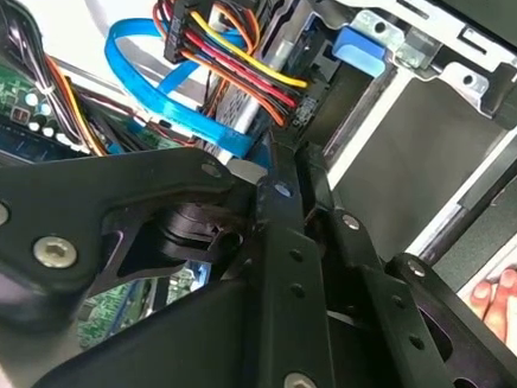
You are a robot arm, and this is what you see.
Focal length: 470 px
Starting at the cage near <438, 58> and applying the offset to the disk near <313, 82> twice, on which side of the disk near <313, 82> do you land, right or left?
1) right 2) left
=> 2
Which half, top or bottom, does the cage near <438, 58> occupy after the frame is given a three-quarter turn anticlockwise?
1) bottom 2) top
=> 1
